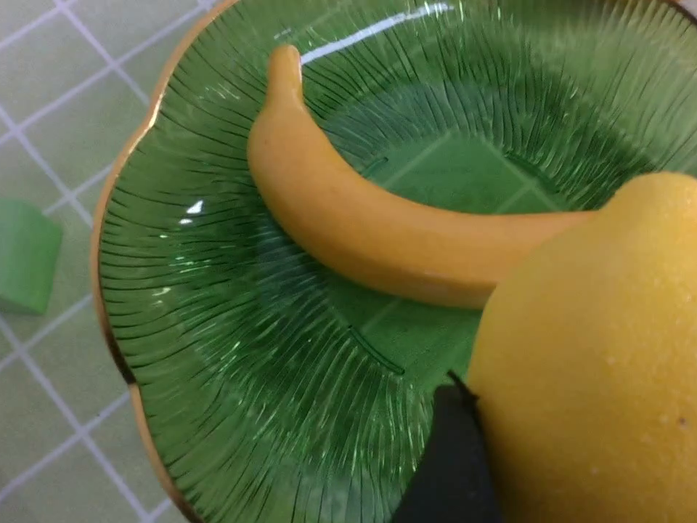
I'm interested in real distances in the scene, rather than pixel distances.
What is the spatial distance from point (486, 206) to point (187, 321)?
12.3 cm

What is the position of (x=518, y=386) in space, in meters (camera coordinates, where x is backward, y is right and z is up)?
(-0.094, 0.025, -0.018)

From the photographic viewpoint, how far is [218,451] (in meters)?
0.196

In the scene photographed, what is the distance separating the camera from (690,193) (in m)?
0.098

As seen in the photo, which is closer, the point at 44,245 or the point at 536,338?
the point at 536,338

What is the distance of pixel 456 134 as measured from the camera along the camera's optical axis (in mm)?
270

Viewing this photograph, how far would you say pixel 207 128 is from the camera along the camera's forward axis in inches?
9.53

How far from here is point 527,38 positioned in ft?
0.850

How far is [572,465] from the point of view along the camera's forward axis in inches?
3.38

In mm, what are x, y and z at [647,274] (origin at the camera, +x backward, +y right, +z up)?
(-90, 42, -2)

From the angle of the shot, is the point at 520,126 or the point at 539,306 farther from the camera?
the point at 520,126

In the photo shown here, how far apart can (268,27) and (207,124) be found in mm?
43

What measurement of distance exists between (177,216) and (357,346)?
0.078 meters

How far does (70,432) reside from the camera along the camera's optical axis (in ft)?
0.792

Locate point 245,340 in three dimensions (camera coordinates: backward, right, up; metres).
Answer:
(-0.224, -0.035, -0.027)

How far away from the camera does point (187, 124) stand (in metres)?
0.238

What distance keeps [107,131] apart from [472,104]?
0.152 m

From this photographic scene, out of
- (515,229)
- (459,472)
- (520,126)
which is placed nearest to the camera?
(459,472)

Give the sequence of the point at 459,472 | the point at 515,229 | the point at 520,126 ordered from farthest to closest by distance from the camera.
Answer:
the point at 520,126 > the point at 515,229 > the point at 459,472

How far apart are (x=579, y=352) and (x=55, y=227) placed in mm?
218

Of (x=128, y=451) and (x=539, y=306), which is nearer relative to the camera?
(x=539, y=306)

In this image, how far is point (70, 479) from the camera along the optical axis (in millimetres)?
236

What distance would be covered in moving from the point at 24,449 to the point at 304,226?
13.0cm
